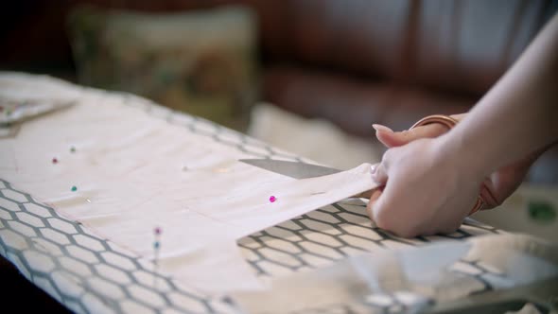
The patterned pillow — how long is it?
~0.43 meters
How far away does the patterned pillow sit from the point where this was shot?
~1.80 meters
